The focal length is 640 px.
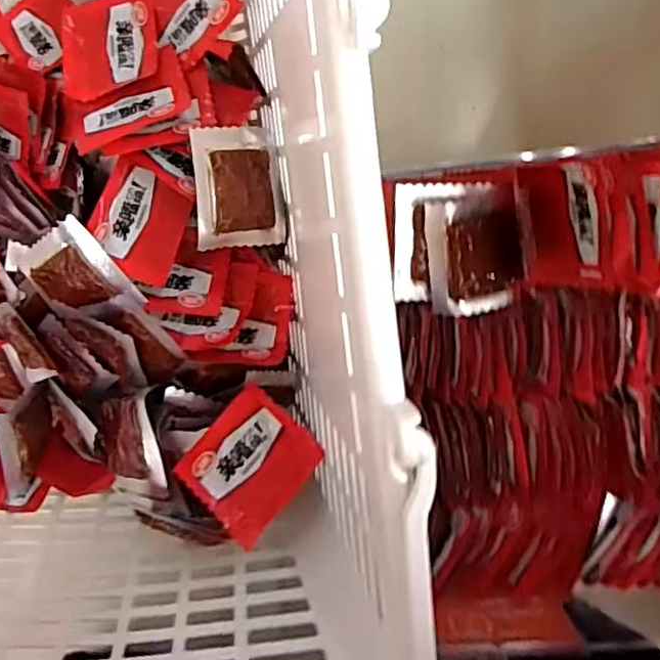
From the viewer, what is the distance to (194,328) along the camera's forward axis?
38.8 cm

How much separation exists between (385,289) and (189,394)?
0.19 metres

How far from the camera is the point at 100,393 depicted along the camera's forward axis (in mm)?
411

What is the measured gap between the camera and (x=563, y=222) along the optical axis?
399 millimetres

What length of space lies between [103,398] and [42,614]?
0.396ft

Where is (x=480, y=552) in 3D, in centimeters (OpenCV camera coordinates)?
(8.7, 13.3, 47.5)

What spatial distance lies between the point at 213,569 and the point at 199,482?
46 mm

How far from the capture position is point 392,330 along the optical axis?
10.20 inches

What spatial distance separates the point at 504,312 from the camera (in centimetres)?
44.2

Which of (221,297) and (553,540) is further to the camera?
(553,540)

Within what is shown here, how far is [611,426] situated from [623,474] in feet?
0.10

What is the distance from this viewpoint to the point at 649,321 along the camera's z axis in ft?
1.49

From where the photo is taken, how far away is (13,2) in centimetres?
38.8

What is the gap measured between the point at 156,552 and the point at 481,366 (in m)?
0.23

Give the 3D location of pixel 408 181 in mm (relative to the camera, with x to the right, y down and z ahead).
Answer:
(46, -91, 401)

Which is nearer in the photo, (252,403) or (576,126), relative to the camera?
(252,403)

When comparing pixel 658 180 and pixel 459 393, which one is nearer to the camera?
pixel 658 180

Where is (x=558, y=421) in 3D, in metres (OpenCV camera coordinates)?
(0.134, 0.050, 0.462)

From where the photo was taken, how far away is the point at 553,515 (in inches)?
18.52

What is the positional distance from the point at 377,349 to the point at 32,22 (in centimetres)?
32.8

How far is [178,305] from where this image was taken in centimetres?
38.5
